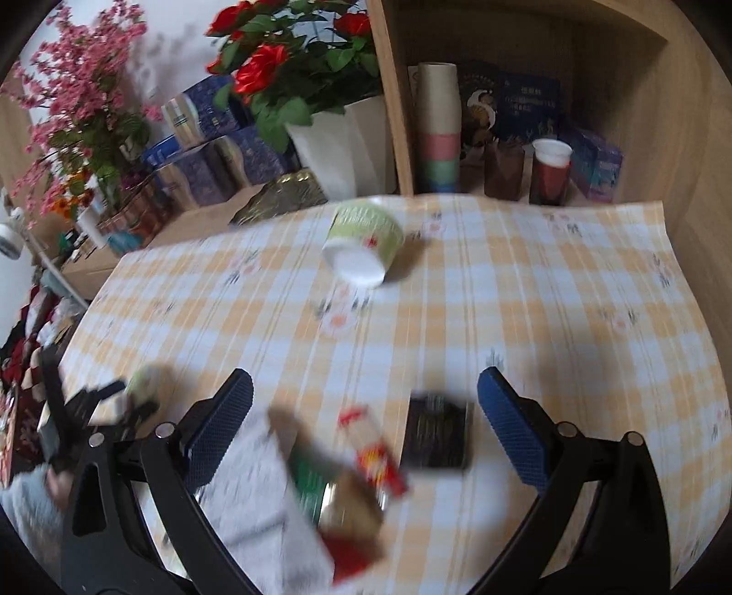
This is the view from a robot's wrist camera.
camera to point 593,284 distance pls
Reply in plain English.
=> 25.5 cm, roughly.
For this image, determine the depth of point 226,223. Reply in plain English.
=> The depth is 56.2 cm.
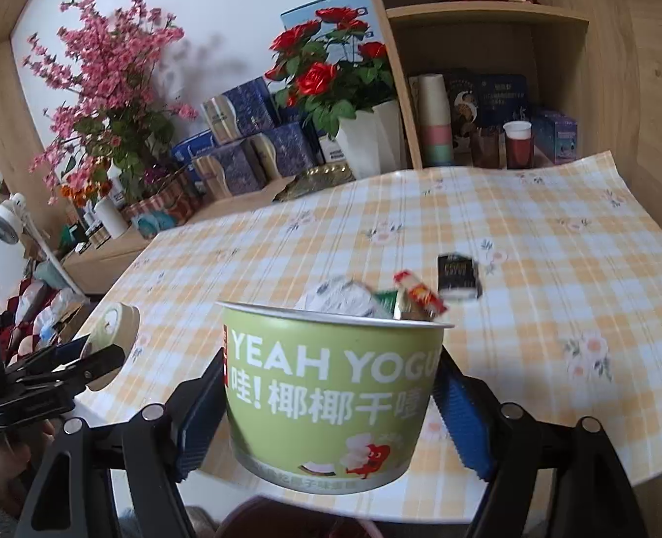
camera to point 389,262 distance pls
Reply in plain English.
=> 41.5 cm, roughly.
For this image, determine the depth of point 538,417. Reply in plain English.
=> The depth is 19.6 cm.
